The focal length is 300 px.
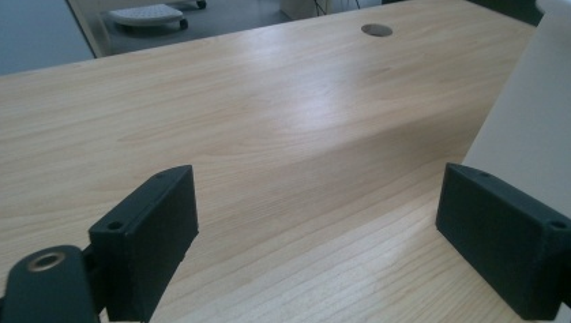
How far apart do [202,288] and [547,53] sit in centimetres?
21.3

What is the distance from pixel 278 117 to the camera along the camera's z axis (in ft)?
1.001

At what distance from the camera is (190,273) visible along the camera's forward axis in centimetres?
19.2

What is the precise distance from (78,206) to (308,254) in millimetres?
179

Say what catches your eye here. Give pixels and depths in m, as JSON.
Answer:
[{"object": "bin", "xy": [529, 128], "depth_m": 0.137}]

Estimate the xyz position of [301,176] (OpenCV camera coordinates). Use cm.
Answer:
(1.4, 1.3, 25.0)

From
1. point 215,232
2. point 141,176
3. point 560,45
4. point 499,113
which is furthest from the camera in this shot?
point 141,176

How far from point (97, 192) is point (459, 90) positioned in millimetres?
389

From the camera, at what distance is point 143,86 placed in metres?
0.340

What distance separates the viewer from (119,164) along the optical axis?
0.256 meters

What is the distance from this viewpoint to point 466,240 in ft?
0.280

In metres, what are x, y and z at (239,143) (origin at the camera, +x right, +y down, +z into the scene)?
(-0.043, -0.017, 0.277)

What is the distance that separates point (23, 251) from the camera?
0.199 metres

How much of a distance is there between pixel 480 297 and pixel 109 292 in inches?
8.29

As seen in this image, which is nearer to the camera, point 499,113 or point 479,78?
point 499,113

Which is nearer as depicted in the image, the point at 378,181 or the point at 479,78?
the point at 378,181

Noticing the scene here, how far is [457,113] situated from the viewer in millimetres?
316

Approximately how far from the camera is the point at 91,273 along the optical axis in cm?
6.0
